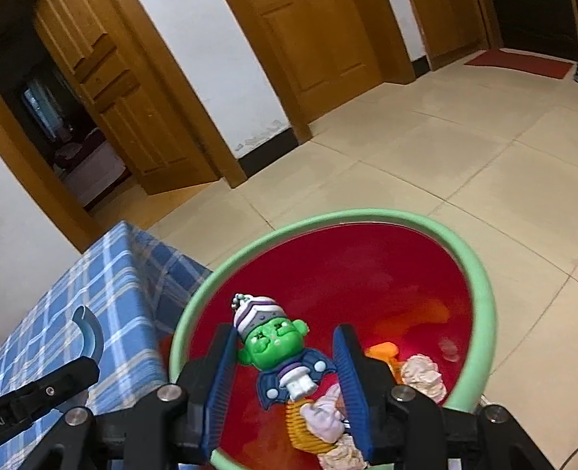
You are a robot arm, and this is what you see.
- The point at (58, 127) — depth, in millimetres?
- Approximately 3098 millimetres.
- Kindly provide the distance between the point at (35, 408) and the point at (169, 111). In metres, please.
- It's about 1.791 metres.
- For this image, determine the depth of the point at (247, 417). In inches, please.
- The depth is 11.4 inches.
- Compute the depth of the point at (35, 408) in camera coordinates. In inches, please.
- It's 4.1 inches away.
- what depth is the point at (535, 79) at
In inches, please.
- Looks like 53.3 inches.
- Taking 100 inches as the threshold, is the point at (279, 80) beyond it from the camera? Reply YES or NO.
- NO
